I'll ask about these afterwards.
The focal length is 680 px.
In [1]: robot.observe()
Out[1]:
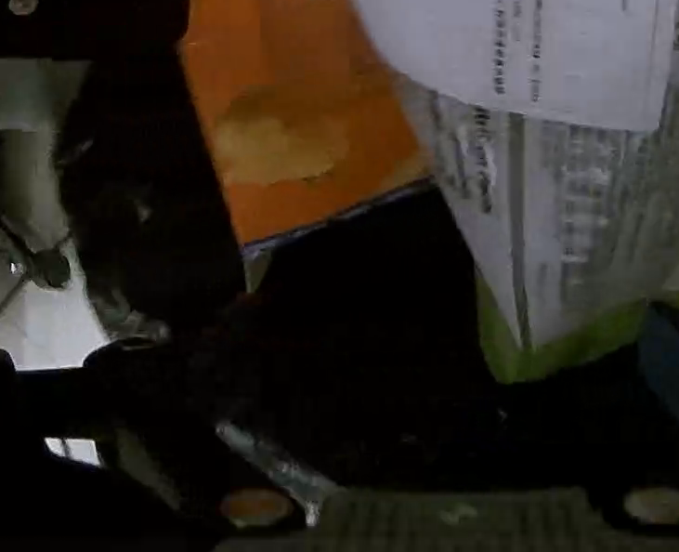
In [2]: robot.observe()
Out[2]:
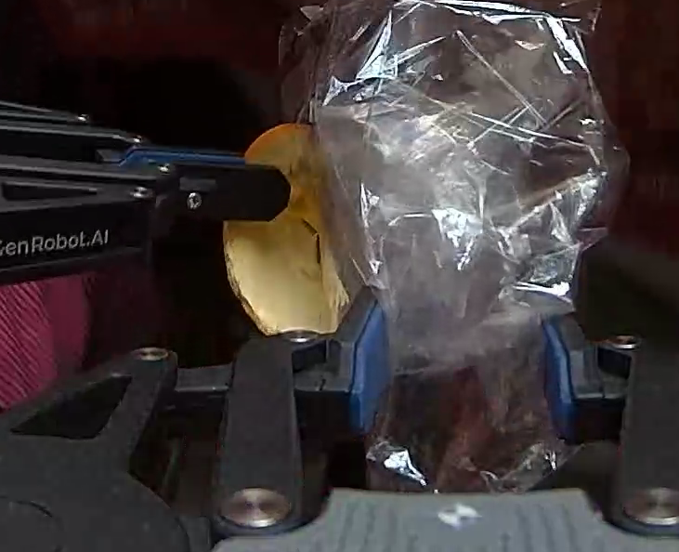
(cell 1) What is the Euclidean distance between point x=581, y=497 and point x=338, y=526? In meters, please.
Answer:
About 0.023 m
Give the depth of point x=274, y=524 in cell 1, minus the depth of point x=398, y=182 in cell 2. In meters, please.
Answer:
-0.084 m
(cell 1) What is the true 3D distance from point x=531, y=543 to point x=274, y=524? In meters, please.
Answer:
About 0.023 m
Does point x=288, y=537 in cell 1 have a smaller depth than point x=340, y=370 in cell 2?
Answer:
Yes
